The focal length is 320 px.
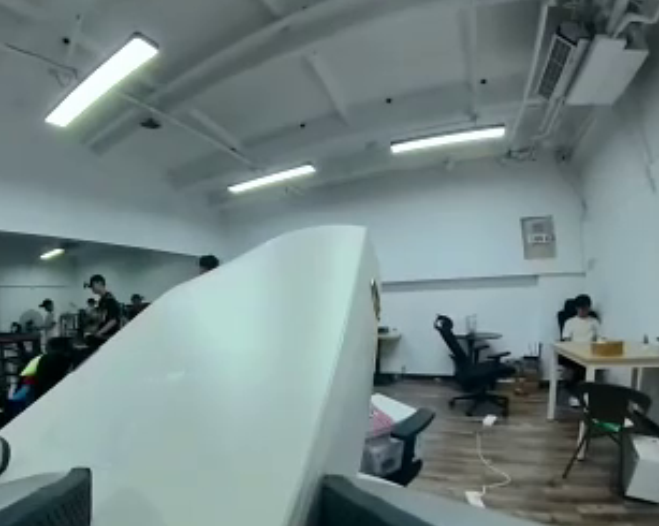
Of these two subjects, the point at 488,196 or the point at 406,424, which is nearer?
the point at 406,424

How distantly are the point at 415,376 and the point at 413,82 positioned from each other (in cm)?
391.9

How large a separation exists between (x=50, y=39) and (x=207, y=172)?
9.407 ft

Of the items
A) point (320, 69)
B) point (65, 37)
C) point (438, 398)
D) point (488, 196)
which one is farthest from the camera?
point (488, 196)

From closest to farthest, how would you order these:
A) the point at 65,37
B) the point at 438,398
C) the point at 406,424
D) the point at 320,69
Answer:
1. the point at 406,424
2. the point at 65,37
3. the point at 320,69
4. the point at 438,398

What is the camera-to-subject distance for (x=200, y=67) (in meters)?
2.702

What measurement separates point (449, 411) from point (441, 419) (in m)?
0.279

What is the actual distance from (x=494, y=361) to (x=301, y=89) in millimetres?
3545

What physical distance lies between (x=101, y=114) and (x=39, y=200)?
1288 millimetres

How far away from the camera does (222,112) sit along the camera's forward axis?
12.170ft

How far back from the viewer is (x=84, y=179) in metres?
3.323

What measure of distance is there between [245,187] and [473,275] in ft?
11.198

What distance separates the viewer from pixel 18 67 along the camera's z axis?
1.988 metres

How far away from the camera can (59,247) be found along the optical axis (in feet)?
14.249

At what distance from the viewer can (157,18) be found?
2.260 meters

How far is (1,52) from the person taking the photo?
1.742m

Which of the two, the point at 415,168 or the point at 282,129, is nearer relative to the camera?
the point at 282,129

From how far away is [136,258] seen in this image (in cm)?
543.9

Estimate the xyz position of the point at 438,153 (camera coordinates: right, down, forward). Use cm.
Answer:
(158.5, -153.7, 484.2)

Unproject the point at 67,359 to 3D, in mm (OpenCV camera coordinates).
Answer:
(-2132, 773, 2005)

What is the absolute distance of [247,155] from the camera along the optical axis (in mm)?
4554

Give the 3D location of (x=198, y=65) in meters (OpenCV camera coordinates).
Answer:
(-1.052, -1.877, 2.682)

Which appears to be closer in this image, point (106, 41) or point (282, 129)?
point (106, 41)
